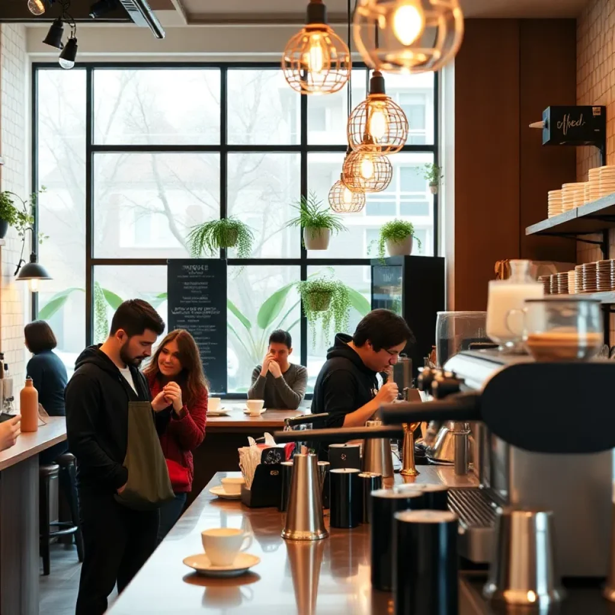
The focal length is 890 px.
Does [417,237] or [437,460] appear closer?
[437,460]

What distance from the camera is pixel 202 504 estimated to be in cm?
298

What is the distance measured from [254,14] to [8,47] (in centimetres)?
212

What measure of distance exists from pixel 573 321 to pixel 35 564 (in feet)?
11.0

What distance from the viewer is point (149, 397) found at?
12.6 feet

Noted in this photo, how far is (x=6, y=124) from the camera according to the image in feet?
24.7

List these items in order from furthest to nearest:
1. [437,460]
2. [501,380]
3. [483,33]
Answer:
1. [483,33]
2. [437,460]
3. [501,380]

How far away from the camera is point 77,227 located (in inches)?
321

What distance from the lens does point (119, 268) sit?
8.16 m

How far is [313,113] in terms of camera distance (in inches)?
321

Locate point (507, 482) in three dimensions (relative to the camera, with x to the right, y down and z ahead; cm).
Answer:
(38, 33, 168)

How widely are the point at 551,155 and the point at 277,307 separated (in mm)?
2752

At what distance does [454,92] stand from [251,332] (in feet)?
9.14

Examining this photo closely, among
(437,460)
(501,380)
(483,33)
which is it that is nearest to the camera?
(501,380)

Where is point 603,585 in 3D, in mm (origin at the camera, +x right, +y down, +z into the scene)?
(557, 522, 1668)

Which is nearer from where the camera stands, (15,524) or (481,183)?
(15,524)

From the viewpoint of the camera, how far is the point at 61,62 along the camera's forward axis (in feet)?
18.4

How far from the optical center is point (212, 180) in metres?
8.16

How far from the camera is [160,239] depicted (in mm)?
8195

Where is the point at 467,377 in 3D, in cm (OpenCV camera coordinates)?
(33, 15, 184)

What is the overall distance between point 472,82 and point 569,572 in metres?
5.90

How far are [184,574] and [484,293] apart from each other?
530cm
